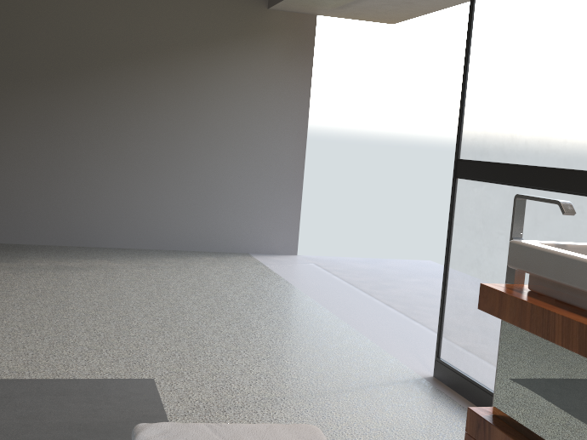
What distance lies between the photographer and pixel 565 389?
2093 mm

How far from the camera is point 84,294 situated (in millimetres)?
4879

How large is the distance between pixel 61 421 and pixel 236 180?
4.48m

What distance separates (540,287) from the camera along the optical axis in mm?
2309

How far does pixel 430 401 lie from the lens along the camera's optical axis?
3.43 m

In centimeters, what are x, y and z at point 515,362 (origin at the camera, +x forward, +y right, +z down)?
(231, 66, 42)

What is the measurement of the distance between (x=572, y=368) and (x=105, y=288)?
3.69 metres

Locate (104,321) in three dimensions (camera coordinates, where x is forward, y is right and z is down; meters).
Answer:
(4.27, -1.08, 0.58)

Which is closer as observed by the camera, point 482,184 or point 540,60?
point 540,60

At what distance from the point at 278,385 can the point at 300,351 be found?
0.61 metres

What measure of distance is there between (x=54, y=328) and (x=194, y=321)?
822 millimetres

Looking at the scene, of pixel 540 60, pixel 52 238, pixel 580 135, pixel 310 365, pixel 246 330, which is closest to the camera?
pixel 310 365

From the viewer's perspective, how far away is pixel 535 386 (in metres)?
2.21

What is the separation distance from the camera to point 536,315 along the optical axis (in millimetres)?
2144

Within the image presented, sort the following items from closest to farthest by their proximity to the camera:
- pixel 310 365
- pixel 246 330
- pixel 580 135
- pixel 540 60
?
pixel 310 365
pixel 246 330
pixel 580 135
pixel 540 60

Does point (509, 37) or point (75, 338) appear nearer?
point (75, 338)

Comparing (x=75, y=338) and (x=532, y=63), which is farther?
(x=532, y=63)

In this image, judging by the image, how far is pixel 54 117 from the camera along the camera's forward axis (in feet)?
21.5

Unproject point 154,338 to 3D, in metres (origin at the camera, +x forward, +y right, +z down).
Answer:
(4.02, -0.74, 0.63)

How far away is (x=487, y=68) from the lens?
6.06 meters

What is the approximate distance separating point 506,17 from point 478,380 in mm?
3900

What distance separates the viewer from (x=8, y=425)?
2712 mm

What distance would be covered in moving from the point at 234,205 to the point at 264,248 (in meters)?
0.51
